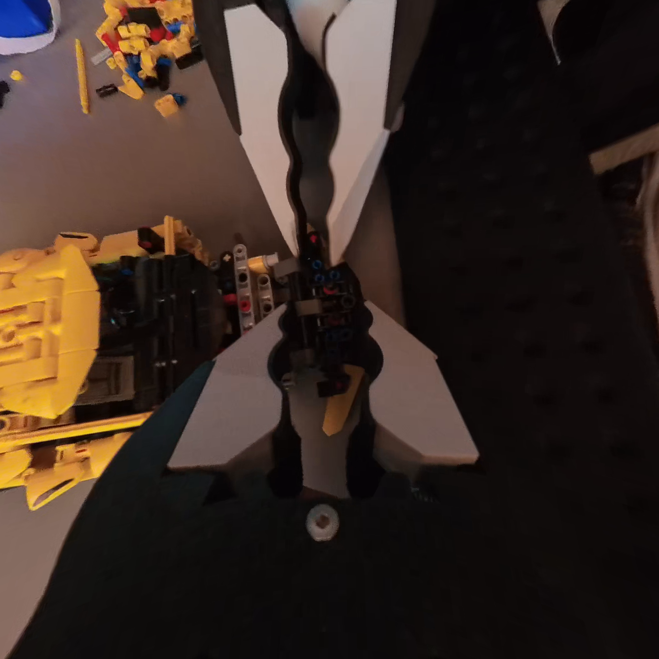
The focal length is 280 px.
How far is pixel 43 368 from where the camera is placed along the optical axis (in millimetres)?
104

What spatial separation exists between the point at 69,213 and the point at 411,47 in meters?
0.256

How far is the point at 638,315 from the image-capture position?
12.2cm

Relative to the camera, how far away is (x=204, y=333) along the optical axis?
0.127 meters

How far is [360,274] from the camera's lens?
167 millimetres

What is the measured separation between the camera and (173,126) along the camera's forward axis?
0.706 ft

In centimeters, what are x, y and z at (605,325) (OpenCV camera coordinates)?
(12.2, -0.2, 12.2)

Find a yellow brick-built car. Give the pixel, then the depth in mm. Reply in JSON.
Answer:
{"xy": [46, 338], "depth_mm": 106}

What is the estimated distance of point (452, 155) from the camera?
0.497 ft

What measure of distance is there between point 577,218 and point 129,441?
0.652ft

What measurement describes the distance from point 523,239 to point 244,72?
0.481ft

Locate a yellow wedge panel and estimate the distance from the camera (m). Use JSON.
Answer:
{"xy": [338, 403], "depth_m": 0.145}

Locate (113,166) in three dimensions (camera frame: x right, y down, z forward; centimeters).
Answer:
(-16.9, -12.7, 21.6)

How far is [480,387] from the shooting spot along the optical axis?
125 millimetres

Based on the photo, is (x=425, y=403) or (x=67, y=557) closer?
(x=67, y=557)

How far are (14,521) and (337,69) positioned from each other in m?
0.299

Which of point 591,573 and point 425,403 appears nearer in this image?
point 425,403

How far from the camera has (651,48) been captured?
0.456 ft

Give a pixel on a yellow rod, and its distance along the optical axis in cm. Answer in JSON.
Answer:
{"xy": [82, 74], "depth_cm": 23.9}

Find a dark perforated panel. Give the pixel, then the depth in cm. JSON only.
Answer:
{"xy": [534, 321], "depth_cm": 12.7}

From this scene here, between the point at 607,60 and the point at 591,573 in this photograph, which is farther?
the point at 607,60
